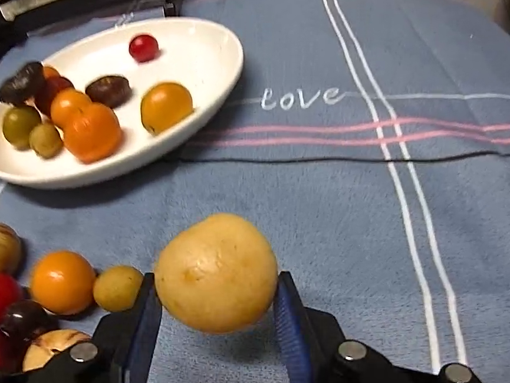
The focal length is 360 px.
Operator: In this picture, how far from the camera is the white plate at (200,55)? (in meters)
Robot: 0.341 m.
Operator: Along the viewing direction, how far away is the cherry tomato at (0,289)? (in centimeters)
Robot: Maybe 17.4 cm.
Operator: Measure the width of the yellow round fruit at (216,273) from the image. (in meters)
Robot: About 0.036 m, judging by the image.
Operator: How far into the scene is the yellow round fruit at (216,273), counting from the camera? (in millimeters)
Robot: Estimated at 98 mm.
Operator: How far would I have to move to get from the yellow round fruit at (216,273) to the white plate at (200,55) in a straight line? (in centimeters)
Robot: Best guess: 29.0 cm.
